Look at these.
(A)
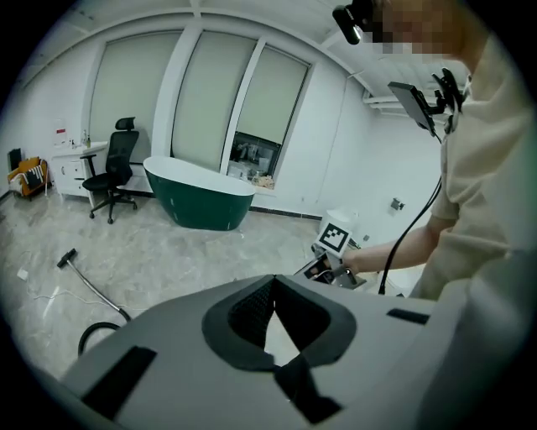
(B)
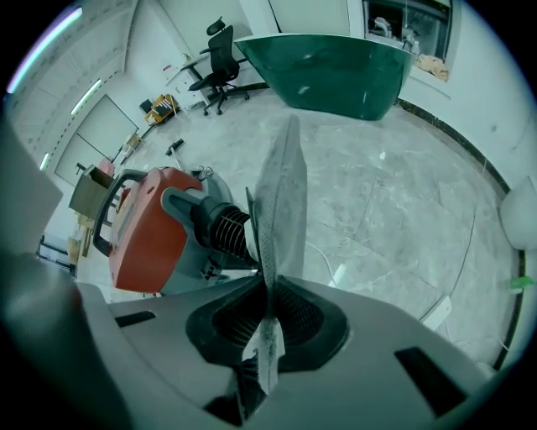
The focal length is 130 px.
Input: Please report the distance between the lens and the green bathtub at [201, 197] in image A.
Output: 1.11 metres
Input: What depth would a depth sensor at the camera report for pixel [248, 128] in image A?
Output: 1.61 metres
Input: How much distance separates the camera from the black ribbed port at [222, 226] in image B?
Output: 0.12 metres
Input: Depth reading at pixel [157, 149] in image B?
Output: 1.58 metres
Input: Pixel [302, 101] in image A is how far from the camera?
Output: 1.43 metres
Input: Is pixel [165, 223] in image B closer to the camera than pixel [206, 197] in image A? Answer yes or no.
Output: yes
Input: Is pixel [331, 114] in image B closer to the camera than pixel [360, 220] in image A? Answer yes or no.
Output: yes
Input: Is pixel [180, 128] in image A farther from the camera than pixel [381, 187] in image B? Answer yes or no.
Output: yes
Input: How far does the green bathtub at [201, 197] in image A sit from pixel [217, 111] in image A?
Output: 1.25 metres
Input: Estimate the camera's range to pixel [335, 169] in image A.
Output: 2.09 metres
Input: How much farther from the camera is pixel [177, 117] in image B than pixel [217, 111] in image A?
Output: 0.80 metres
